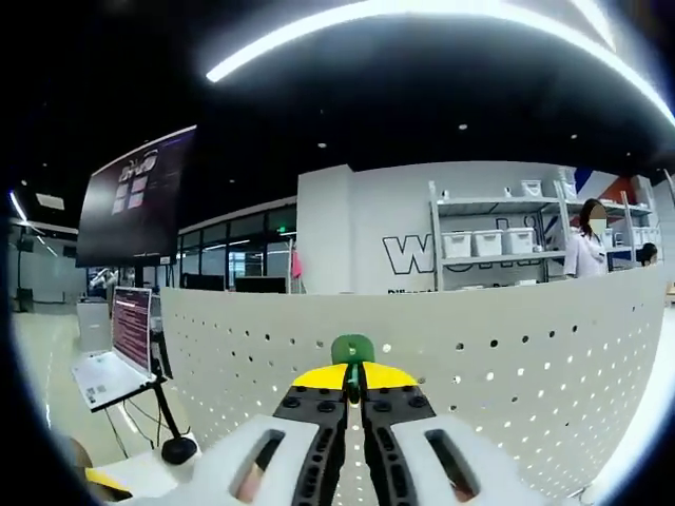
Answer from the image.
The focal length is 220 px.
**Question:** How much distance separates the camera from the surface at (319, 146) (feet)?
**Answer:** roughly 8.0 ft

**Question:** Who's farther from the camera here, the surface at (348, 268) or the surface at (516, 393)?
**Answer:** the surface at (348, 268)

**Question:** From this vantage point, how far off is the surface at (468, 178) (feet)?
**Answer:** roughly 7.9 ft

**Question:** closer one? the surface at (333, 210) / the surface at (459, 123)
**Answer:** the surface at (459, 123)

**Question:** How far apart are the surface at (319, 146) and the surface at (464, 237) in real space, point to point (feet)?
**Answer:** roughly 6.3 ft

